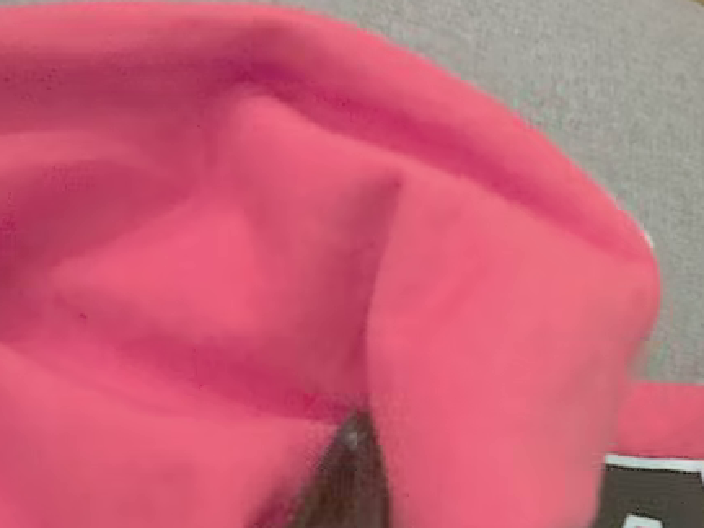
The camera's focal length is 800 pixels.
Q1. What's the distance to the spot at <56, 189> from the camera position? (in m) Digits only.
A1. 0.158

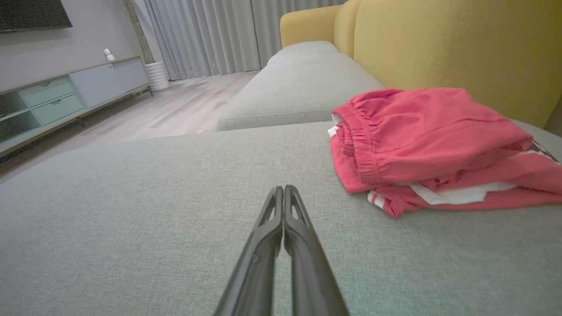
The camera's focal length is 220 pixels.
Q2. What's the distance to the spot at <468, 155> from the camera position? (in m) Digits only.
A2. 0.160

